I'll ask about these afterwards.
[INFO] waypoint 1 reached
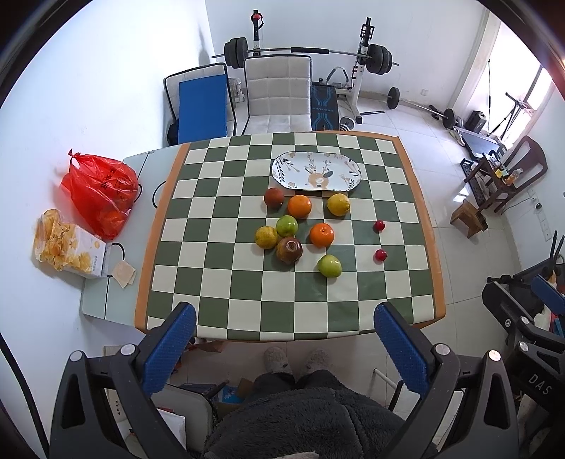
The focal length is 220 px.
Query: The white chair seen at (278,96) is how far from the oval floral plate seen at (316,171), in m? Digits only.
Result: 0.832
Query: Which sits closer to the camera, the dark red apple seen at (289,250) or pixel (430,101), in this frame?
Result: dark red apple seen at (289,250)
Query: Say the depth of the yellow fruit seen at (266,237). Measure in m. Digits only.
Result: 0.532
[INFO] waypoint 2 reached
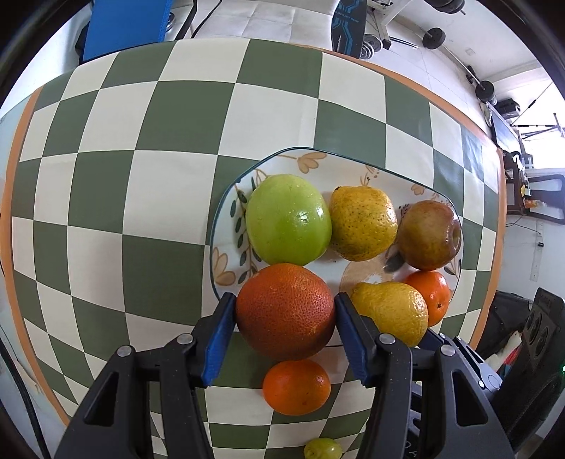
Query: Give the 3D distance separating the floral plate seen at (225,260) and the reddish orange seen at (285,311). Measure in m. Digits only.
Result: 0.073
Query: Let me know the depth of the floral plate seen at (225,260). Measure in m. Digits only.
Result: 0.148
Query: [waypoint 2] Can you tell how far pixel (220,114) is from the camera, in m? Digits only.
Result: 0.157
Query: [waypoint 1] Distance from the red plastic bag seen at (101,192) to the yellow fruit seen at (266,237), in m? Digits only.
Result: 0.520
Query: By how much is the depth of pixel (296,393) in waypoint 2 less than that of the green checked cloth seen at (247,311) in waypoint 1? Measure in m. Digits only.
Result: 0.342
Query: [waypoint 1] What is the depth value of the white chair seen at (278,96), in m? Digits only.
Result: 1.116
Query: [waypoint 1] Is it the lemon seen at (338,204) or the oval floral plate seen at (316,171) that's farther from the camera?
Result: oval floral plate
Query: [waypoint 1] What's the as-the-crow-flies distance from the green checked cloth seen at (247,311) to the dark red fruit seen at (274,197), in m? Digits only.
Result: 0.296
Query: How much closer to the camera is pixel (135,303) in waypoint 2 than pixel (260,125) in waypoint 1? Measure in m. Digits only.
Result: 1.035
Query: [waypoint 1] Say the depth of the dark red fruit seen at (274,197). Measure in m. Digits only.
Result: 0.562
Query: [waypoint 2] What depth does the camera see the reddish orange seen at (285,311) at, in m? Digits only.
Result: 0.091
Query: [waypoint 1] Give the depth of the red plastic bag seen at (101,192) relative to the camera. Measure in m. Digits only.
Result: 0.460
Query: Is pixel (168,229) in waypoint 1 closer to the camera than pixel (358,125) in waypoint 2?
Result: No.
